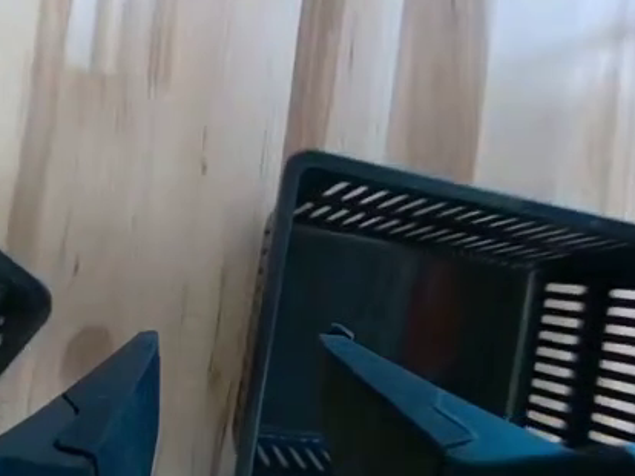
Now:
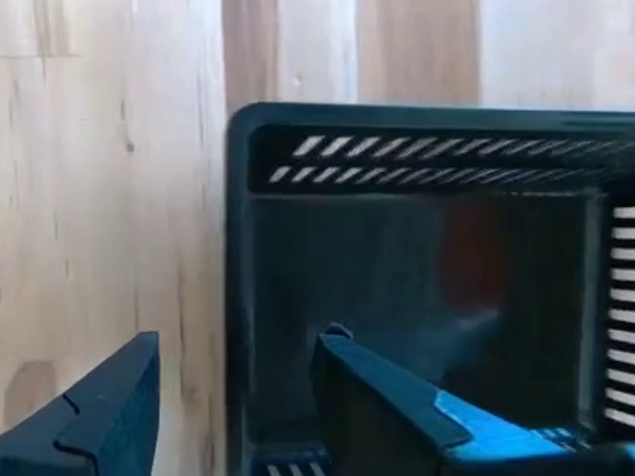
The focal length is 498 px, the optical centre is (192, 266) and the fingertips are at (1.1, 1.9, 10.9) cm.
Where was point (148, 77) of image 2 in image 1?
[227, 117]
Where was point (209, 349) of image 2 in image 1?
[237, 341]
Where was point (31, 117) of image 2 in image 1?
[132, 131]
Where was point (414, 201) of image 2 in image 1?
[398, 250]
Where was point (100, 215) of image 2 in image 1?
[170, 219]
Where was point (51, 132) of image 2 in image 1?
[145, 146]
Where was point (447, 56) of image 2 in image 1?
[453, 145]
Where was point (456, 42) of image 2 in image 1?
[461, 136]
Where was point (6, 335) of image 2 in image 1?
[77, 298]
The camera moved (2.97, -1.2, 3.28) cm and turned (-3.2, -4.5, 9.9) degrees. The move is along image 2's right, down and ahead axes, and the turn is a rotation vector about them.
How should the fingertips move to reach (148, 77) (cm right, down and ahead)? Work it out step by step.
In image 1: (227, 117)
Lens distortion: small
With the camera's turn undone = (227, 117) rotated by (3.2, 4.5, -9.9) degrees = (238, 78)
Parallax in x = 238 − 148 = 90 px
Pixels from centre = 238 − 192 = 46 px
Depth = (focal length × move right − pixels from centre × move ahead) / parallax = (498 × 2.97 − 46 × 3.28) / 90 = (1479.06 − 150.88) / 90 = 1328.18 / 90 = 14.8 cm
Right of the camera = (x − centre x) × depth / focal length = (148 − 192) × 14.8 / 498 = -1.3 cm
Down from the camera = (y − centre y) × depth / focal length = (77 − 266) × 14.8 / 498 = -5.6 cm
Offset = (right, down, depth) − fingertips = (-1.3, -5.6, 14.8) − (1.1, 1.9, 10.9) = (-2.4, -7.5, 3.9) cm
Would closing now pinch that exact spot? no
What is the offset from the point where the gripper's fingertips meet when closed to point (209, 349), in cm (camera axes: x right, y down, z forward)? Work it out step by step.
In image 1: (237, 341)
Lens distortion: small
With the camera's turn undone = (237, 341) rotated by (3.2, 4.5, -9.9) degrees = (286, 301)
Parallax in x = 286 − 209 = 77 px
Pixels from centre = 286 − 192 = 94 px
Depth = (focal length × move right − pixels from centre × move ahead) / parallax = (498 × 2.97 − 94 × 3.28) / 77 = (1479.06 − 308.32) / 77 = 1170.74 / 77 = 15.2 cm
Right of the camera = (x − centre x) × depth / focal length = (209 − 192) × 15.2 / 498 = 0.5 cm
Down from the camera = (y − centre y) × depth / focal length = (349 − 266) × 15.2 / 498 = 2.5 cm
Offset = (right, down, depth) − fingertips = (0.5, 2.5, 15.2) − (1.1, 1.9, 10.9) = (-0.6, 0.6, 4.3) cm
Would closing now pinch that exact spot? no
